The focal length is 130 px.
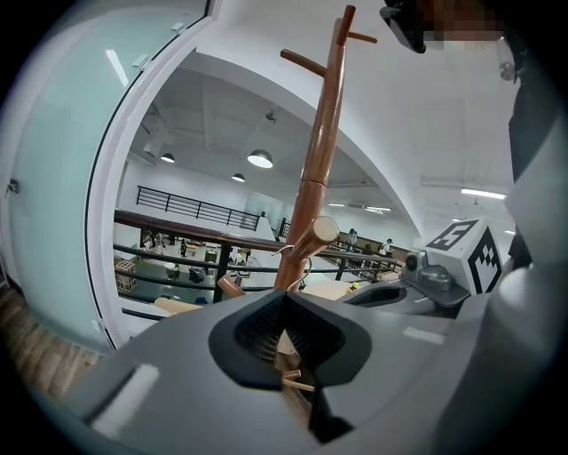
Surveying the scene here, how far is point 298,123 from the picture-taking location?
110.04 inches

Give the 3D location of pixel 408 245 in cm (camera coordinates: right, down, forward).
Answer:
(581.5, 92.7, 492.5)

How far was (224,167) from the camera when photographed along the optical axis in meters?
5.385

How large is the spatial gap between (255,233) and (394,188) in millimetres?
5443

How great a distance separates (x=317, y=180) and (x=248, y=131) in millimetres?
4533

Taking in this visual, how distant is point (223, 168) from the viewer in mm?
5392

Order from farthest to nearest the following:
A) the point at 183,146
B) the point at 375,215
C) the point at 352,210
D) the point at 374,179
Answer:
the point at 352,210, the point at 375,215, the point at 183,146, the point at 374,179

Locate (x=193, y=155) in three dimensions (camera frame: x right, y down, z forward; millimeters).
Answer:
(-3861, -2997, 4629)

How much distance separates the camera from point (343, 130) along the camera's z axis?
3.770ft

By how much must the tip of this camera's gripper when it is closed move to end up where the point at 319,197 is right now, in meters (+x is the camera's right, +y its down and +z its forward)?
(0.033, -0.087, 0.046)

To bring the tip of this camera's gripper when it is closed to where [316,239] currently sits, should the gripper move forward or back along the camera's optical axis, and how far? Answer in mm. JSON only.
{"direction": "back", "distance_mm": 30}

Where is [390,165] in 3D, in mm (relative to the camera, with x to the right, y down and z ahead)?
(1796, -1019, 1802)

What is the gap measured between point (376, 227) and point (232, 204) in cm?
725.2

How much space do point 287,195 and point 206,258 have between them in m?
5.496

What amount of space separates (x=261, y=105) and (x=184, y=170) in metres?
4.503

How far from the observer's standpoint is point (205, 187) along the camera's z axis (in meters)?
5.373

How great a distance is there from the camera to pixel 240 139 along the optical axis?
13.118 feet

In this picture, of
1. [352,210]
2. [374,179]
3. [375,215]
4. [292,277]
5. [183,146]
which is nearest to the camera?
[292,277]

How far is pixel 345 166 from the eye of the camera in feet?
12.031

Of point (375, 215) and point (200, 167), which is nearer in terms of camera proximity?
point (200, 167)

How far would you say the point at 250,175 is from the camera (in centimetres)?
591.2

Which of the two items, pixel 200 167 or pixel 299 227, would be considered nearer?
pixel 299 227

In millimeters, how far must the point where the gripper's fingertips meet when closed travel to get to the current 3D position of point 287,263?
45

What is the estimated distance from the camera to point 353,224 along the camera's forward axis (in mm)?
6984

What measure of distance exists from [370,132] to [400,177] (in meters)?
1.371

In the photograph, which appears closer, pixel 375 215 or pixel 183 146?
pixel 183 146

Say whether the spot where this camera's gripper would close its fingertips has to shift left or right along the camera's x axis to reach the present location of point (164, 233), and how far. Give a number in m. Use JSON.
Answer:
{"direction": "left", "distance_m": 0.718}
